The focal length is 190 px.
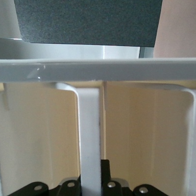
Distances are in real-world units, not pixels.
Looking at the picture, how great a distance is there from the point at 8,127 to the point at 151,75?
10.1 cm

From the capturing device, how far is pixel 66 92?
26.4cm

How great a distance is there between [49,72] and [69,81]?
0.012 m

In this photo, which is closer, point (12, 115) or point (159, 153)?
point (12, 115)

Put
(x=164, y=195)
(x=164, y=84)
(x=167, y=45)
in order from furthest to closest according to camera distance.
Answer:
1. (x=167, y=45)
2. (x=164, y=84)
3. (x=164, y=195)

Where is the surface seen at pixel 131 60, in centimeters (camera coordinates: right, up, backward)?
(1.9, 2.0, -10.5)

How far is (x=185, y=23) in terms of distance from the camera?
1.168 feet

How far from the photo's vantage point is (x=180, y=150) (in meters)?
0.136

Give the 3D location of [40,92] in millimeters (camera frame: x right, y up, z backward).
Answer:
(-56, 5, -191)

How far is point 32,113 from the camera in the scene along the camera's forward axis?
0.173 metres

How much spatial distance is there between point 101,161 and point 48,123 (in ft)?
0.277

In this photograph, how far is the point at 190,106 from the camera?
118 millimetres

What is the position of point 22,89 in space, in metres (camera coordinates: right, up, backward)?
(-0.060, 0.007, -0.155)

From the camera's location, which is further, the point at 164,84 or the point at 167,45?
the point at 167,45

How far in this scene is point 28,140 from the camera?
163 mm

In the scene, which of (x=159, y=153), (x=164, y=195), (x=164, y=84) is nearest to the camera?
(x=164, y=195)

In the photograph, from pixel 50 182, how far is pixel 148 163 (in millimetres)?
114

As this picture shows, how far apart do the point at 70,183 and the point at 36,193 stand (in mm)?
21

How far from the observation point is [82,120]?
0.107m

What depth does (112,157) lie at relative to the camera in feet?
0.912

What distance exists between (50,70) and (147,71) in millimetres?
54

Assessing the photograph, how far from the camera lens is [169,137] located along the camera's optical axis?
0.525 ft
